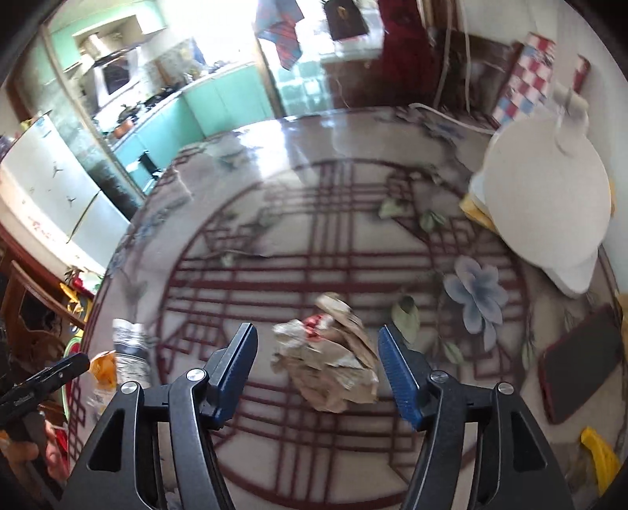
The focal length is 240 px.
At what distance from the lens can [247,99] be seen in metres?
2.048

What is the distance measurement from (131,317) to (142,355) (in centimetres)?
10.8

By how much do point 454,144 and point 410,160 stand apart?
106mm

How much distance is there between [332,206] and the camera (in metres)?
0.298

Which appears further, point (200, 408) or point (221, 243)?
point (221, 243)

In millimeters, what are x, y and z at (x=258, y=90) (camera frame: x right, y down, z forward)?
(-578, -1799, 1967)

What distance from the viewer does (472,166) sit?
0.956ft

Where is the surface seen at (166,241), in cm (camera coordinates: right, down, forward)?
(-24.5, -3.9, 34.5)

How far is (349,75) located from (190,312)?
0.992 metres

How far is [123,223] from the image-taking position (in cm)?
145.9

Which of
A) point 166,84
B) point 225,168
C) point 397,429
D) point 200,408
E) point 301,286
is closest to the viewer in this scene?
point 200,408

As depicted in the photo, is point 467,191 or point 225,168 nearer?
point 467,191

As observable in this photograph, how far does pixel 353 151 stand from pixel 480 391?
37.3cm

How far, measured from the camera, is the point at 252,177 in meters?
0.377

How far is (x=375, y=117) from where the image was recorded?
0.418m

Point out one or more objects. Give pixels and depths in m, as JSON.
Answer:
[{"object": "crumpled paper wad", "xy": [330, 359], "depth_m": 0.143}]

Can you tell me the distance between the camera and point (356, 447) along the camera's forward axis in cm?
15.5

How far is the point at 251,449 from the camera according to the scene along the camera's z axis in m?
0.167
